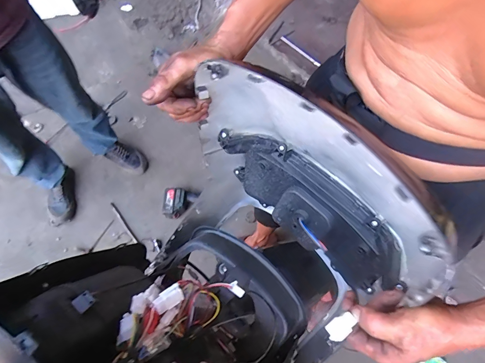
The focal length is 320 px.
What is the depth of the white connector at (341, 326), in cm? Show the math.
Edge pixels: (330, 339), (354, 315)
Physical size ≈ 3.8 cm
Apparent size = sqrt((354 - 330)^2 + (339 - 315)^2) = 34 px
Depth = focal length * physical size / apparent size = 320 * 3.8 / 34 = 35.8 cm
